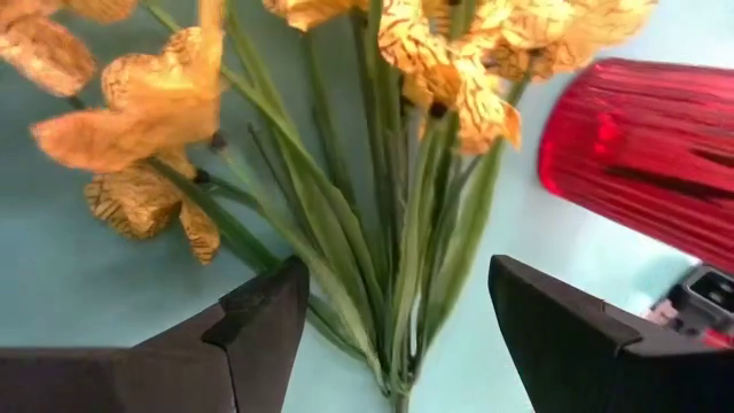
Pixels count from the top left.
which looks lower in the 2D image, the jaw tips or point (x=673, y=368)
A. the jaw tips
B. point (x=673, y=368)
B. point (x=673, y=368)
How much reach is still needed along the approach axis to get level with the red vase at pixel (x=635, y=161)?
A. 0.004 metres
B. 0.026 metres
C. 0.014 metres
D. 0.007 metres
B. 0.026 metres
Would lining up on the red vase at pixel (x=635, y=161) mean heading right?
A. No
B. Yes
B. Yes
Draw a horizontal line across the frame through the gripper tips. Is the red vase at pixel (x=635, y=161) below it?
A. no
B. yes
A. no
